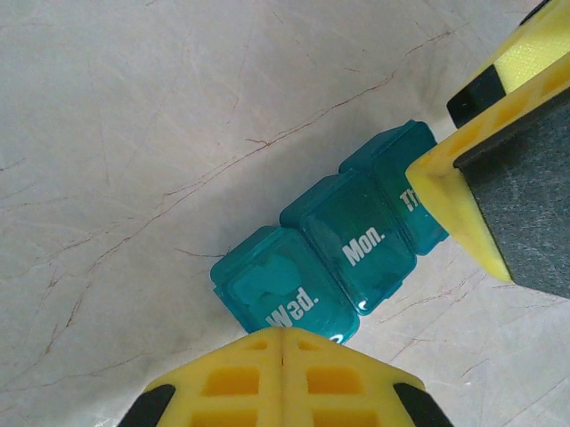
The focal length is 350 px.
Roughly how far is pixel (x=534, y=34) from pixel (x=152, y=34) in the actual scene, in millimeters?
118 millimeters
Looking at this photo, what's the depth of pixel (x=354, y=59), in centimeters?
13.0 centimeters
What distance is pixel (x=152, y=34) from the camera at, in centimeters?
10.4 centimeters
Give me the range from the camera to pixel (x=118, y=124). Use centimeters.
10.1 centimeters
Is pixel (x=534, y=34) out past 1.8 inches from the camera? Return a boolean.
True
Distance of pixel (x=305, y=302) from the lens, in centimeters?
9.9 centimeters
